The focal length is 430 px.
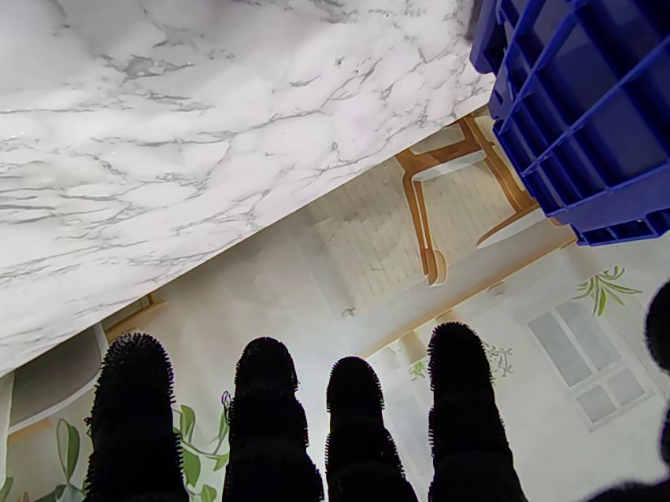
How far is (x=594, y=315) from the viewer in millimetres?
555

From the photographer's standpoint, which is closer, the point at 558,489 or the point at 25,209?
the point at 25,209

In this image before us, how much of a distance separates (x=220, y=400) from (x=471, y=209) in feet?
1.35

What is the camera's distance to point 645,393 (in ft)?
1.71

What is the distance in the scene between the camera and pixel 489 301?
0.58 m

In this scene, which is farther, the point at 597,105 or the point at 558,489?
the point at 558,489

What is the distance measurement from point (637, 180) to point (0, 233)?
29.1 centimetres

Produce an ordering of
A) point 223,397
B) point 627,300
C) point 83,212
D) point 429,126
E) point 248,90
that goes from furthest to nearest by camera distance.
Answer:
point 627,300 > point 223,397 > point 429,126 > point 83,212 > point 248,90

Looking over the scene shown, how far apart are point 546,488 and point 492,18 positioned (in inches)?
21.15

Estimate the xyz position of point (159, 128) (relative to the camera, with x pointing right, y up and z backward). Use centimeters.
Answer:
(-8.2, 5.8, -21.0)

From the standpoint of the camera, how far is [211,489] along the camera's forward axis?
47.7cm

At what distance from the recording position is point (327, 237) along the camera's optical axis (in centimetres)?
55.0

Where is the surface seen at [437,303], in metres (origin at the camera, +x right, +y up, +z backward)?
(0.141, -0.072, -0.579)

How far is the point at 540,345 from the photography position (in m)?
0.56

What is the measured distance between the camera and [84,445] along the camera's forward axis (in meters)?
0.55

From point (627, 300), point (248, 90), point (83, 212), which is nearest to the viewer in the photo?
point (248, 90)

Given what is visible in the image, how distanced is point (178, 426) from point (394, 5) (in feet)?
1.57

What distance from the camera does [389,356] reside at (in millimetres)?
558

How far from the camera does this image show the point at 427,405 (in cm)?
55.2

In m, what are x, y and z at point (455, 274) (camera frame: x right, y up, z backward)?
(0.168, -0.033, -0.587)

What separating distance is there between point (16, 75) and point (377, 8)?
5.68 inches

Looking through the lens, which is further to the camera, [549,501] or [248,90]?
[549,501]

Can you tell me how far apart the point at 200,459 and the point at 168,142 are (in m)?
0.39
